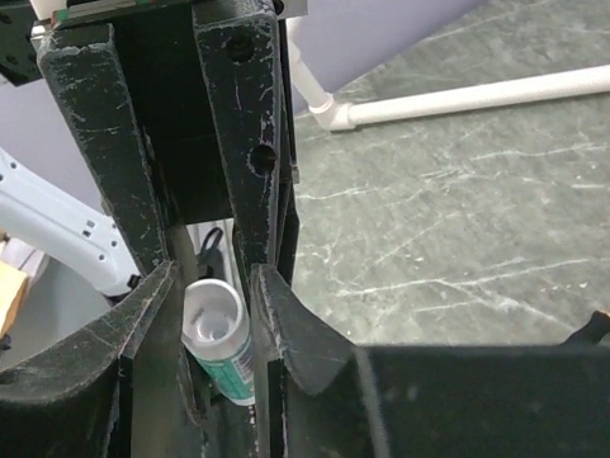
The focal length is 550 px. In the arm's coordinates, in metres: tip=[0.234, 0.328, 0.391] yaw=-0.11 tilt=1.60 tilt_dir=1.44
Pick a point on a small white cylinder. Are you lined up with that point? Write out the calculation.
Small white cylinder: pixel (216, 336)
Spot straight below the gripper: below the image
Gap right in the image ~ -0.011 m
Gap up in the image ~ -0.008 m (as if seen from straight overhead; perspective puts the point's pixel above the landing spot)
Image right, in the arm's axes = (cos(yaw), sin(yaw)) = (cos(-0.11), sin(-0.11)) = (0.994, -0.110)
Image up, in the arm's axes = (-sin(yaw), cos(yaw)) = (0.110, 0.994)
Move = gap right * image right + gap up * image up = -0.011 * (0.994, -0.110) + (-0.008) * (0.110, 0.994) = (-0.012, -0.007) m
New position = tip + move = (0.234, 0.328) + (-0.012, -0.007) = (0.222, 0.321) m
Distance to move = sqrt((-0.012)**2 + (-0.007)**2) = 0.014 m
Lined up (within 0.02 m)? 0.014 < 0.02, so yes
